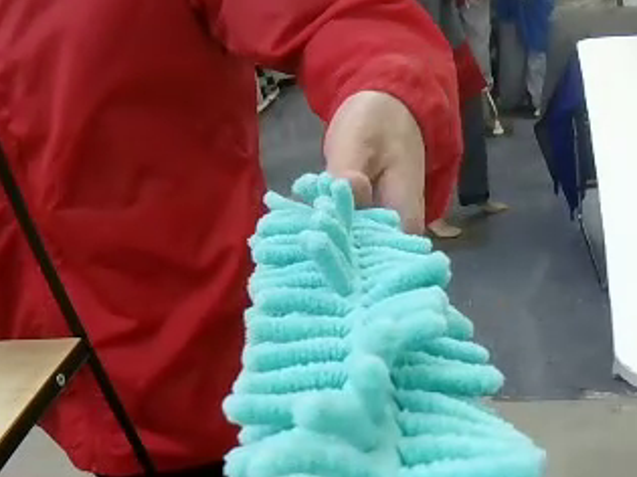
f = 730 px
[request] Find the depth of point 613,229. Reply in plain English.
[reply] The depth at point 613,229 is 76.2cm.
[request] Could you estimate how far point 478,91 is from the camera? Reply in plain English.
[reply] From the lens, point 478,91 is about 250.8cm away.
[request] Determine whether point 583,265 is positioned farther from the camera than point 89,455. Write 1 for yes and 0 for no.
[reply] 1
[request] what depth is point 231,5 at
Reply in plain English.
[reply] From the lens, point 231,5 is about 57.2cm away.
[request] How far into the scene is point 330,45, counting from the camera? Reply in plain English.
[reply] Looking through the camera, point 330,45 is about 52.0cm away.
